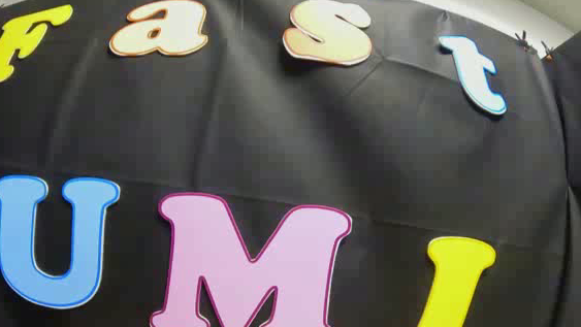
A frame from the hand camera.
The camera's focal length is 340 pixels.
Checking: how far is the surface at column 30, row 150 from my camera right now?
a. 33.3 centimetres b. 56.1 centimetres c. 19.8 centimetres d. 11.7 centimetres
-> b
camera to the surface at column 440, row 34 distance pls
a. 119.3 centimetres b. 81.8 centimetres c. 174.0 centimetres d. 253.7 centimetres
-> b
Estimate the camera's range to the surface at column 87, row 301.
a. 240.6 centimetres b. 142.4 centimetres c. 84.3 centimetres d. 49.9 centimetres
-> d
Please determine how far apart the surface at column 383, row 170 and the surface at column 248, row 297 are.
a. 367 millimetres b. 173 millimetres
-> a
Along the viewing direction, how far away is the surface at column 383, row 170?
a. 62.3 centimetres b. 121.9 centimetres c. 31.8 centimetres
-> a
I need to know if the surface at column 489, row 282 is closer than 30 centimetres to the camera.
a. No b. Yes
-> a
